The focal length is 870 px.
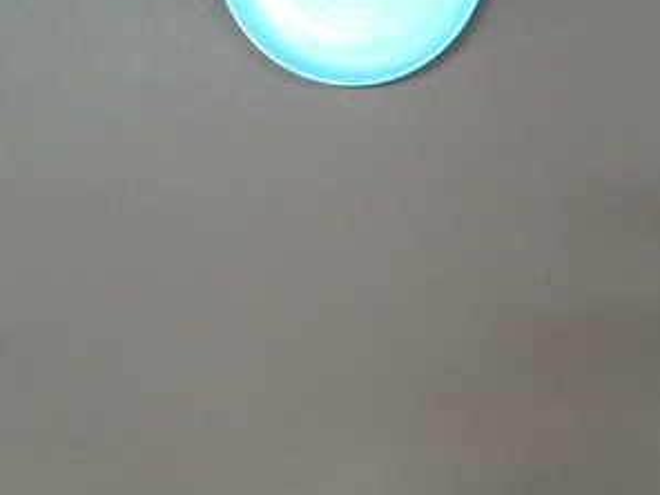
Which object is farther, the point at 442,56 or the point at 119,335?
the point at 119,335

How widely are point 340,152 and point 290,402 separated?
193 millimetres

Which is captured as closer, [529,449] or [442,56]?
[442,56]

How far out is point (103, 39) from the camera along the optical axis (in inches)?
25.01

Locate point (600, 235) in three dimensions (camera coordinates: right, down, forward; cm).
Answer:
(19.4, -0.9, 60.2)

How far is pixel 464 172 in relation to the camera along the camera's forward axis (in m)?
0.610

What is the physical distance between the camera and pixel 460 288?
62.6cm

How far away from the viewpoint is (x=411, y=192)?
2.030 ft

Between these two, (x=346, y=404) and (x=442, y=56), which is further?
(x=346, y=404)

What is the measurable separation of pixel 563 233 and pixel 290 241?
0.197 meters

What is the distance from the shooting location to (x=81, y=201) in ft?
2.165

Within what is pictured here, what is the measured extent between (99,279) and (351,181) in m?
0.204

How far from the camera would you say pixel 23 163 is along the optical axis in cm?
66.2

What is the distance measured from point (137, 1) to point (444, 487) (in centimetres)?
42.1

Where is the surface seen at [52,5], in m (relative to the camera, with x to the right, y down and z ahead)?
(-0.194, -0.170, 0.637)

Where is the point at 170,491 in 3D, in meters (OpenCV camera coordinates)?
(-0.123, 0.191, 0.692)

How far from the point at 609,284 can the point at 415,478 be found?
0.209 metres

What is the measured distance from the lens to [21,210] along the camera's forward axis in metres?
0.669

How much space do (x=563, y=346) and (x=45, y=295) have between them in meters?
0.389

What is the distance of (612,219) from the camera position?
0.598 m

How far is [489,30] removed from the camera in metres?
0.590
